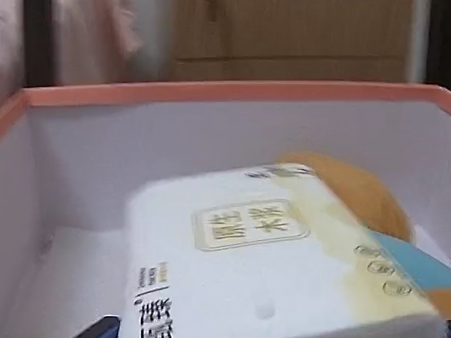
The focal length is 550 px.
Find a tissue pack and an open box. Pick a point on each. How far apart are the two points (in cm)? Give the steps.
Tissue pack: pixel (279, 290), depth ≈ 12.9 cm
Open box: pixel (228, 92), depth ≈ 36.2 cm
Gap in the image plane ≈ 9.8 cm
Depth gap = 36.2 - 12.9 = 23.3 cm
Total distance = √(gap in the image plane² + depth gap²) = √(9.8² + 23.3²) = 25.3 cm
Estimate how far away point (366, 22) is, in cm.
85.2
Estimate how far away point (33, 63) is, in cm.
35.7
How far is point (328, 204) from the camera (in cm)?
17.4
